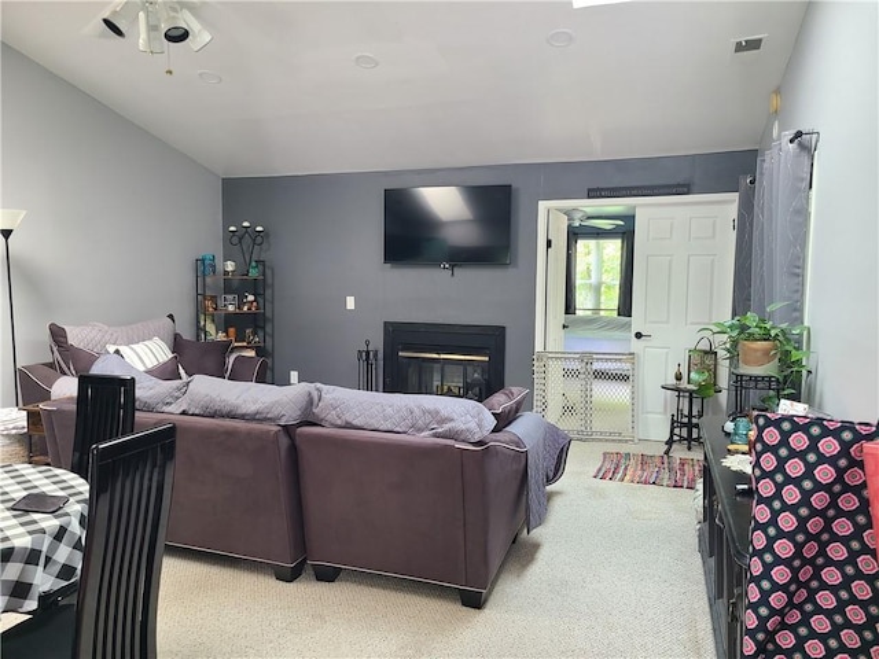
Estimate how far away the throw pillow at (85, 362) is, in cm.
429.3
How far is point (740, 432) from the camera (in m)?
2.305
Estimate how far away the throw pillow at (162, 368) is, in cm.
467.6
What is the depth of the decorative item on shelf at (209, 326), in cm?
627.0
